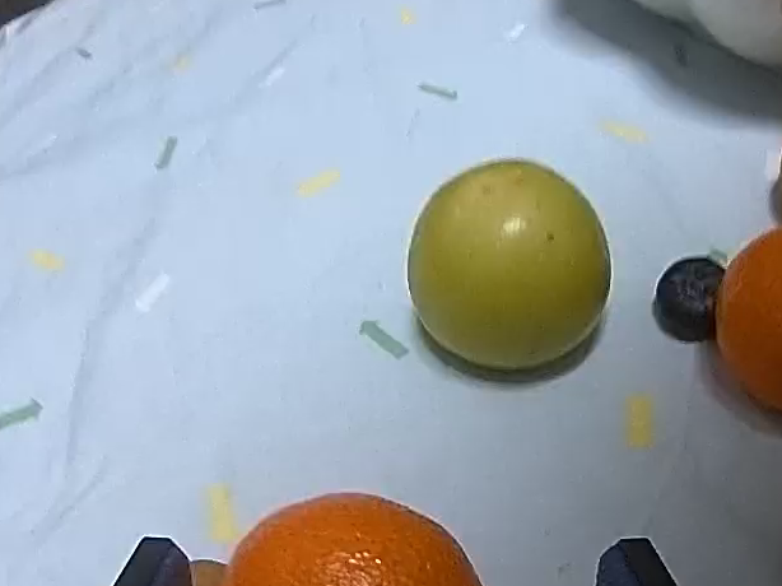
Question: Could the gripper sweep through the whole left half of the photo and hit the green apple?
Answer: no

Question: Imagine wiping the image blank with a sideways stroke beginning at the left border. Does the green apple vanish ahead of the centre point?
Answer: no

